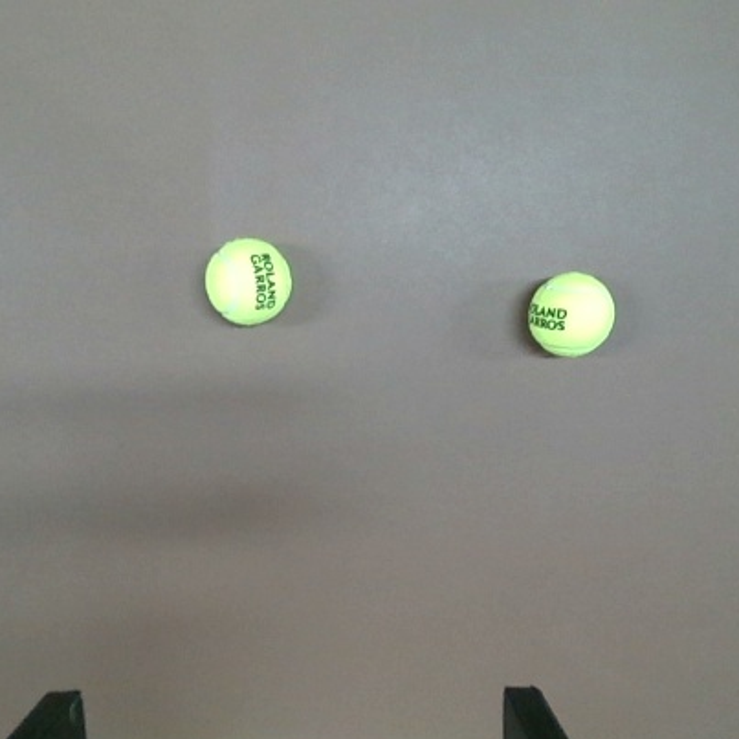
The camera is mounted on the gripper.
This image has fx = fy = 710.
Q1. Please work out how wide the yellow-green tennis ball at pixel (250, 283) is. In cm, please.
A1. ~6.7 cm.

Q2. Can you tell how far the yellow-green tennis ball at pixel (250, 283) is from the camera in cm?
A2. ~55.6 cm.

